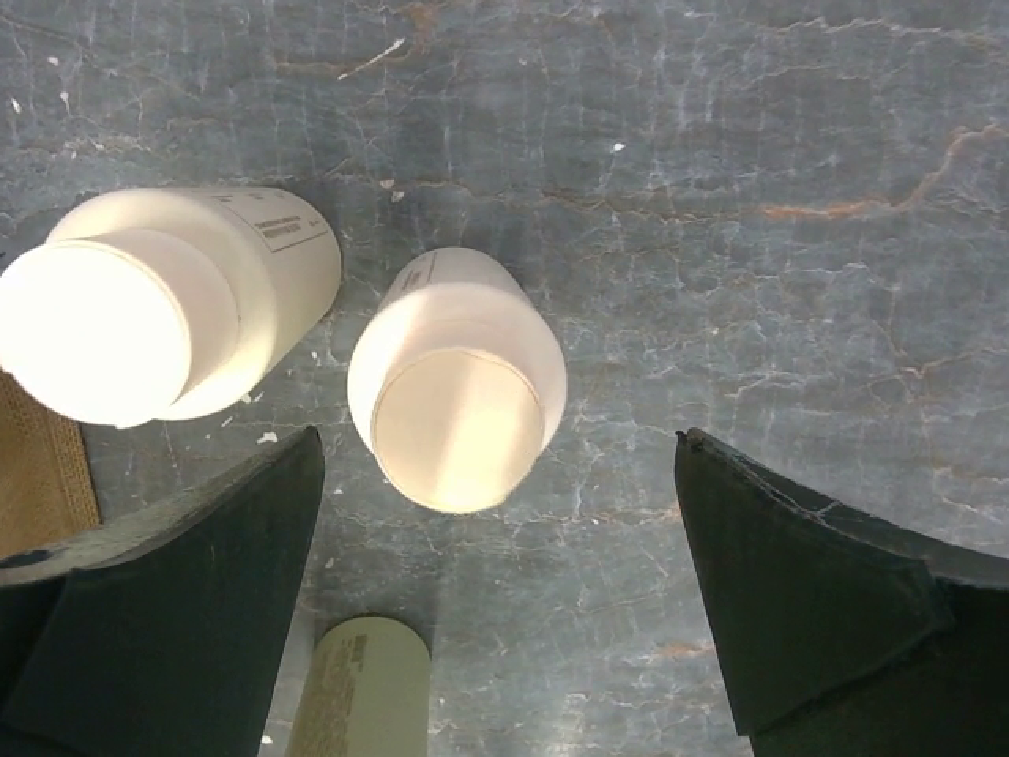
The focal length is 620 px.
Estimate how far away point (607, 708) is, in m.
0.393
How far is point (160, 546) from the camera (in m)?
0.081
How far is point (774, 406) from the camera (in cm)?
33.9
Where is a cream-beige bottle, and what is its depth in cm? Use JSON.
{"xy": [160, 300], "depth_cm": 14.5}
